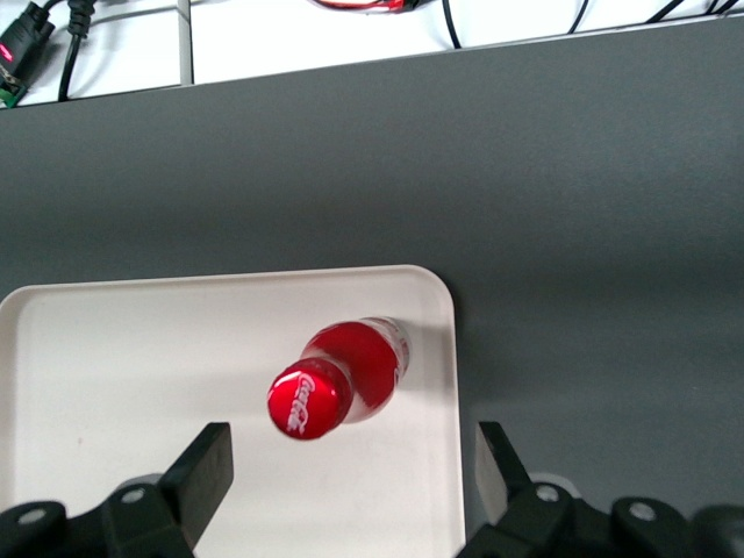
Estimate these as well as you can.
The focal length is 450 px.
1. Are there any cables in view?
Yes, there are black cables along the top.
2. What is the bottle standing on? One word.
Tray
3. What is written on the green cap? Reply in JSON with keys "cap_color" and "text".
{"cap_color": "red, not green", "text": "Coca-Cola"}
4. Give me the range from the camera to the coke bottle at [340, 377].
16.7 cm
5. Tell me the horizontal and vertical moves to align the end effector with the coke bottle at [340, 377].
0.4 cm to the left, 1.5 cm up
